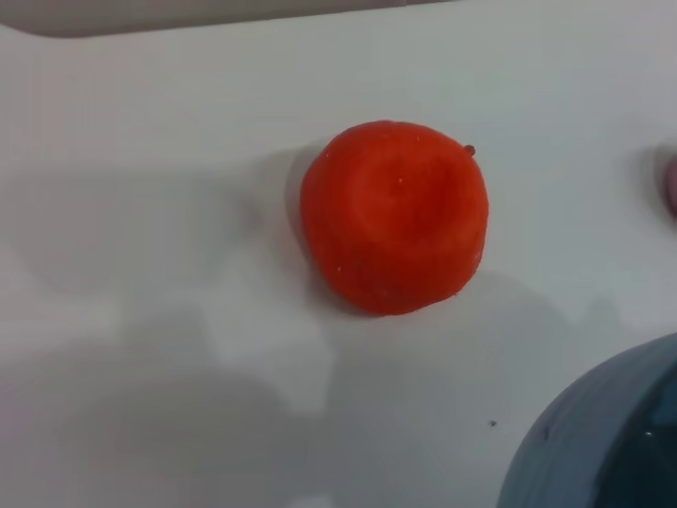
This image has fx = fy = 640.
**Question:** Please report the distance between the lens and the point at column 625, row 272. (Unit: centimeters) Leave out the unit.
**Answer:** 34.5

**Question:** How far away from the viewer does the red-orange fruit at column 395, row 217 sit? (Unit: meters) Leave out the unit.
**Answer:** 0.256

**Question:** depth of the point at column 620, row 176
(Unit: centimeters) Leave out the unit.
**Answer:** 36.8

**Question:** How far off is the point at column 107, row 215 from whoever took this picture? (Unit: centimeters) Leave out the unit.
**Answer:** 26.9

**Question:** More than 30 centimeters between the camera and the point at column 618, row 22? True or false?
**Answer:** True.

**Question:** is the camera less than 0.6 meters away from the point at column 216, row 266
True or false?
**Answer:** True.

